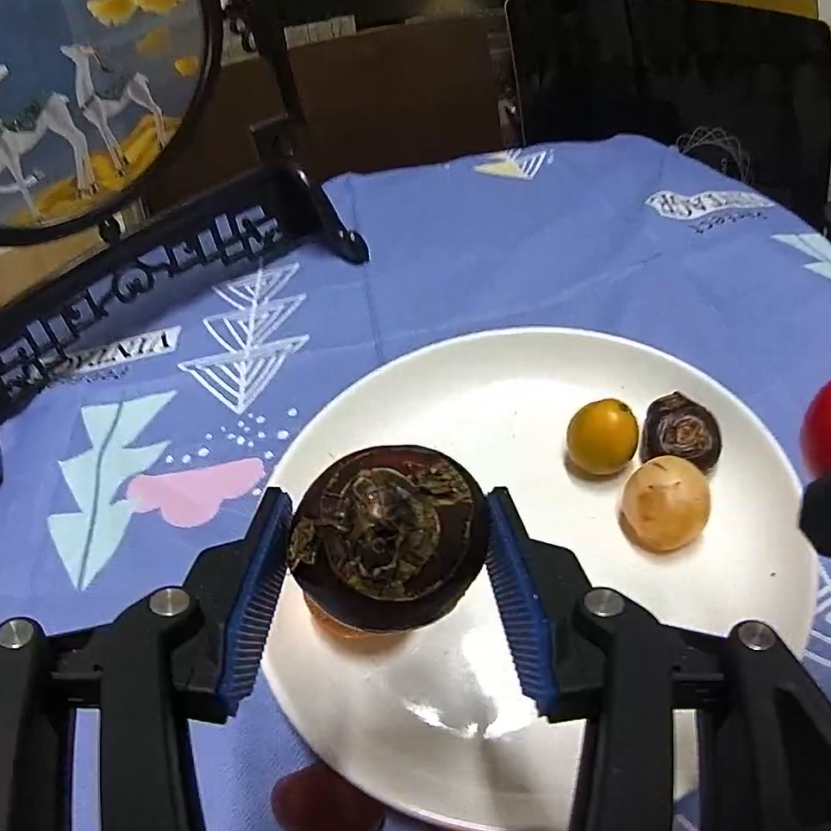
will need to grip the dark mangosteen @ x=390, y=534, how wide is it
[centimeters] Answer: Approximately 4.0 cm.
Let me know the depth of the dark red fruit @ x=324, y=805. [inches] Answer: I'd say 5.3 in.
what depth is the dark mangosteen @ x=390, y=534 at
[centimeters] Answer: It's 9.7 cm away.
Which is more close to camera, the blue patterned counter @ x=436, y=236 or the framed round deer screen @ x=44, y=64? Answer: The framed round deer screen, by the look of it.
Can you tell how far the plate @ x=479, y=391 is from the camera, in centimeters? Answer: Depth: 29.6 cm.
